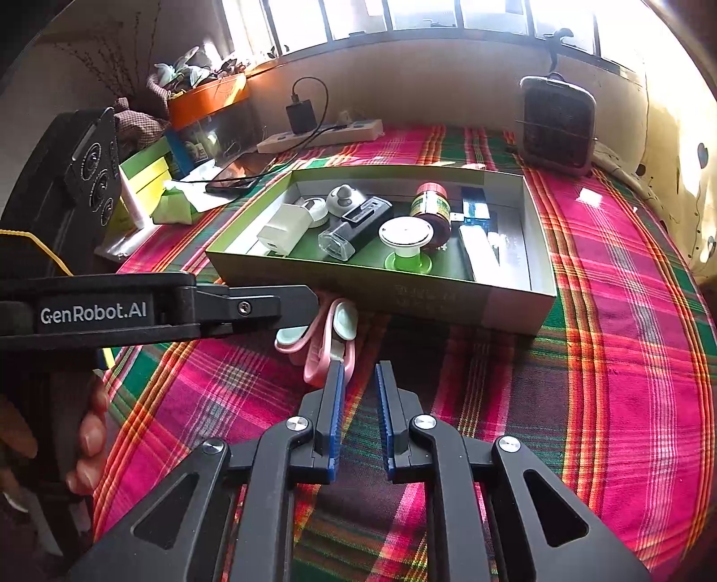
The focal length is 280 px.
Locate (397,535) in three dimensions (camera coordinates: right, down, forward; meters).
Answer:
(0.018, 0.103, 0.087)

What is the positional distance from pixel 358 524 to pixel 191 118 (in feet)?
2.40

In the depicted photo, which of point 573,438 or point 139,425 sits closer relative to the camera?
point 573,438

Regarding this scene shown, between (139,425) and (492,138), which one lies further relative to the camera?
(492,138)

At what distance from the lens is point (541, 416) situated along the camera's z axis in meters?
0.11

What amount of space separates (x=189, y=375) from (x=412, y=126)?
558mm

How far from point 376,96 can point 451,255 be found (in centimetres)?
48.1

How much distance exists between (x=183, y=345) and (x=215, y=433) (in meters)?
0.09

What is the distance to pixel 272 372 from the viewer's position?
0.16m

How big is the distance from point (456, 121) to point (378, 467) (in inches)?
22.88

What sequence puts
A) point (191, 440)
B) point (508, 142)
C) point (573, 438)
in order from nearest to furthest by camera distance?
point (573, 438), point (191, 440), point (508, 142)

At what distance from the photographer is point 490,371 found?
0.13m

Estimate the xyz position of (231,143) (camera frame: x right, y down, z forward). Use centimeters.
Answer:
(-31.7, -40.2, 56.8)

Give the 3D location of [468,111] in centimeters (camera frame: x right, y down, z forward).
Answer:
(22.2, -37.4, 41.6)

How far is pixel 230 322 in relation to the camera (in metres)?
0.10

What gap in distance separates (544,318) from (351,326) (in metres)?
0.11

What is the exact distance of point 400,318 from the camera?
166 millimetres

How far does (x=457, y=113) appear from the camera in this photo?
1.406ft

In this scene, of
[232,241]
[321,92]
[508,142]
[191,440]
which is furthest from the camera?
[321,92]

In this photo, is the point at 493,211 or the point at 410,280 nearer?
the point at 410,280

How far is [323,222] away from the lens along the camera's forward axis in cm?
24.9

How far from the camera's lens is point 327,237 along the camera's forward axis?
201mm

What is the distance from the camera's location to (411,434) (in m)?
0.07
